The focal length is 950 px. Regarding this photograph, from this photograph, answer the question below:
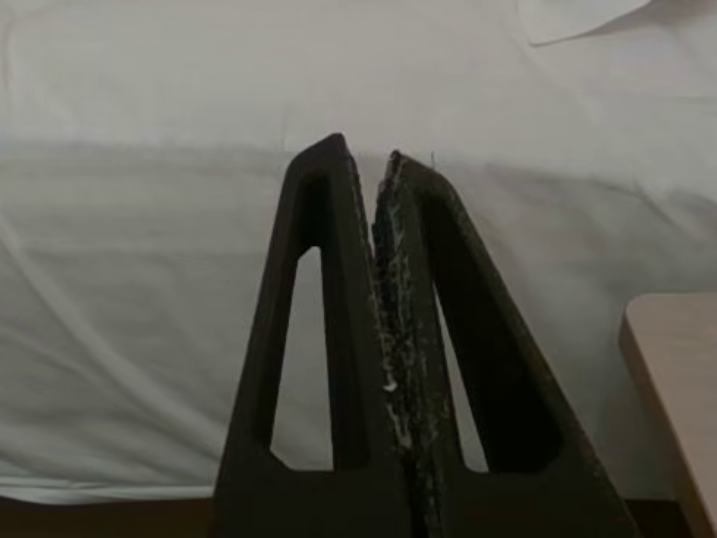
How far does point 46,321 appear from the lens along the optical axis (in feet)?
1.738

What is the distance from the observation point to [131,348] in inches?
21.17

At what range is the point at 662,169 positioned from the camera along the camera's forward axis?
495mm

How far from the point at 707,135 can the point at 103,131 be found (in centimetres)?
31.9

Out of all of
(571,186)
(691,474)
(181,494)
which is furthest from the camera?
(181,494)

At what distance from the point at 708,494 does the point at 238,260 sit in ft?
0.843

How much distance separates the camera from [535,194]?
49.4 cm

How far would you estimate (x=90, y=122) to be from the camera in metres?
0.502

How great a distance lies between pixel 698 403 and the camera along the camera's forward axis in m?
0.426

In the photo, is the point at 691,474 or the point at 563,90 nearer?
the point at 691,474

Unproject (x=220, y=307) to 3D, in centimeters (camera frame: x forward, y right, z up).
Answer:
(52.5, -7.7, -2.1)

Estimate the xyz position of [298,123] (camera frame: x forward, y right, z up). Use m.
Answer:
(0.498, -0.032, 0.077)

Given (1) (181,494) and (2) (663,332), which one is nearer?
(2) (663,332)

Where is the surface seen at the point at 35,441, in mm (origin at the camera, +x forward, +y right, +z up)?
(577, -199, -106)

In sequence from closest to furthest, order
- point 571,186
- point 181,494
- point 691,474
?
point 691,474 < point 571,186 < point 181,494

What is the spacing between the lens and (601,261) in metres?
0.507

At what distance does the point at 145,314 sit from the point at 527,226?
0.702 ft

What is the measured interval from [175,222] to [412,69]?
0.512 ft

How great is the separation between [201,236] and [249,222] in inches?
1.09

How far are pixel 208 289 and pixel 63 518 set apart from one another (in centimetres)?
27.7

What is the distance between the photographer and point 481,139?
0.494 metres

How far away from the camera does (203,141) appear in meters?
0.496
